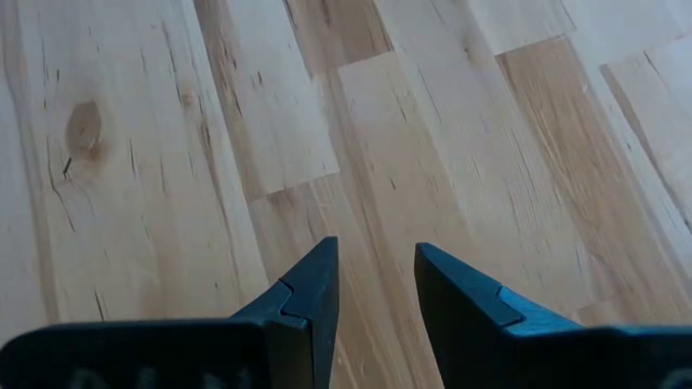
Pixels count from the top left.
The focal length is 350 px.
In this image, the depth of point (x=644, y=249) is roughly 0.146 m.
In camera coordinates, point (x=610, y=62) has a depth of 0.165 m.
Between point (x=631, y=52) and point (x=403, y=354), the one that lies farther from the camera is point (x=631, y=52).
